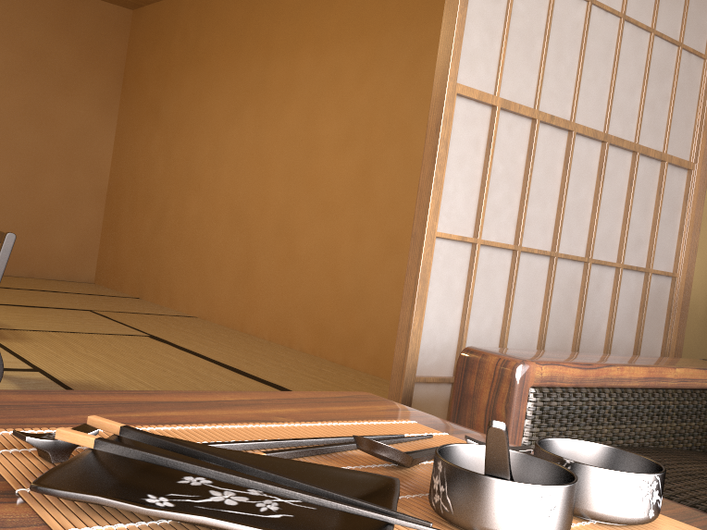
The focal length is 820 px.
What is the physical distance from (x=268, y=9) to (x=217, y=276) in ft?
6.11

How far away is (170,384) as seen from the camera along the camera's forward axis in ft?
10.8

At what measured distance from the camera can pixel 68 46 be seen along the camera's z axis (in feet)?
22.8

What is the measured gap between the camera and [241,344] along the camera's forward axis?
4787 millimetres

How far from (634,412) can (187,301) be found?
4900 mm

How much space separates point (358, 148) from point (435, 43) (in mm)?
742

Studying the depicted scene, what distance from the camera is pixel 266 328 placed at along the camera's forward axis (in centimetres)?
518

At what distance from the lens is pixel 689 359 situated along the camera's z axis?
1686mm

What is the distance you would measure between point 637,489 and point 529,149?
1368mm

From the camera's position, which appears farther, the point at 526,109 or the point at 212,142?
the point at 212,142

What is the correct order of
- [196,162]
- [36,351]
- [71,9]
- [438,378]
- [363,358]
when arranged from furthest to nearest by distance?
[71,9] → [196,162] → [363,358] → [36,351] → [438,378]

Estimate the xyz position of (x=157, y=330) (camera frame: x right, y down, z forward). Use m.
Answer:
(-1.17, 0.39, 4.84)

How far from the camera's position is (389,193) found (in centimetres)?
442

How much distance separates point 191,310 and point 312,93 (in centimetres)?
189

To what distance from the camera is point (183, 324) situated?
5344mm

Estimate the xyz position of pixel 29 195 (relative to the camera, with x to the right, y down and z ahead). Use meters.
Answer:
(-2.77, -0.59, 6.89)

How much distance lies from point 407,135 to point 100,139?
3.88 m

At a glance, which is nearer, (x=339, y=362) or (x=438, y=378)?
(x=438, y=378)

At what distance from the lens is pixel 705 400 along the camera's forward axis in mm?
1541

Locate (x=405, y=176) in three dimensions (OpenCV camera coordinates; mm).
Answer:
(274, -469, 4333)

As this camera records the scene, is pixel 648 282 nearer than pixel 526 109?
No

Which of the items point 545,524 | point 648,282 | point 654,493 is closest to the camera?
point 545,524

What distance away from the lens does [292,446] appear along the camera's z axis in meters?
0.60
